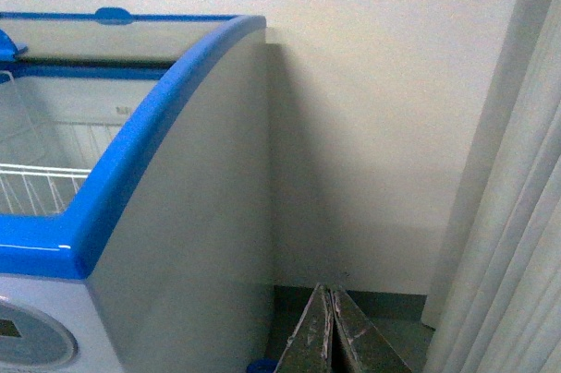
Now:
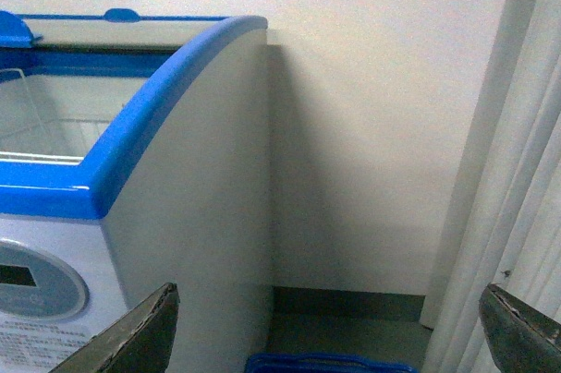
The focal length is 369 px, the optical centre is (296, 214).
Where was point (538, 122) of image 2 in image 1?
[549, 135]
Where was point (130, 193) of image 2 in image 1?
[118, 240]
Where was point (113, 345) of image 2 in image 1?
on the gripper
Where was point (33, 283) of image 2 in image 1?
[18, 335]
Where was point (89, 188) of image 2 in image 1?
[70, 248]
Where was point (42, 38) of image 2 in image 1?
[26, 49]
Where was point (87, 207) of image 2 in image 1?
[69, 268]
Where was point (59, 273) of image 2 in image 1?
[45, 327]
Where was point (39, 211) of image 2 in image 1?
[18, 270]
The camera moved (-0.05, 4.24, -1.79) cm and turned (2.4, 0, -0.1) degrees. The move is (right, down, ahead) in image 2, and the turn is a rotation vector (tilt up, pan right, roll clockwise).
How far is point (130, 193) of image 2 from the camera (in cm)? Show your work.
Match in image 1: (118, 240)
Lens distortion: small
Corrected for the turn = (118, 240) rotated by (-2.4, 0, 0.1) degrees = (117, 255)
Disparity in y = 255 - 193 = 62 px
Pixels from centre = 255 - 214 = 41 px
Depth = (focal length * move down - pixels from centre * move ahead) / disparity = (369 * 4.24 - 41 * (-1.79)) / 62 = (1564.56 - (-73.39)) / 62 = 1637.95 / 62 = 26.4 cm
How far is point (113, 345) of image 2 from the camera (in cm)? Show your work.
Match in image 1: it moves with the camera, so can't triangulate
Estimated depth ≈ 7.3 cm
